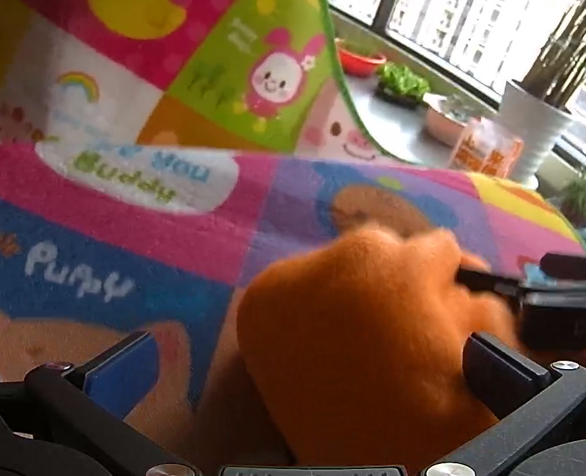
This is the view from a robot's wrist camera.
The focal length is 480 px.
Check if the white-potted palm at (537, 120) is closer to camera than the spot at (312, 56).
No.
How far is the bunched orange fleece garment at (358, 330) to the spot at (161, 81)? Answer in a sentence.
The direct distance between the bunched orange fleece garment at (358, 330) and the spot at (161, 81) works out to 46.2 cm.
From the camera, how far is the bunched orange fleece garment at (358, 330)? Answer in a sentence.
The depth of the bunched orange fleece garment at (358, 330) is 15.4 cm.
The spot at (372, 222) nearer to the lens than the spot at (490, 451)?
No.
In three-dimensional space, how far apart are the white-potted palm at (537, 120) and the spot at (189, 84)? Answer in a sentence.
The 3D distance between the white-potted palm at (537, 120) and the spot at (189, 84) comes to 148.7 cm.
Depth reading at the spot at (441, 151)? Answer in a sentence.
Judging by eye, the spot at (441, 151) is 200.0 cm from the camera.
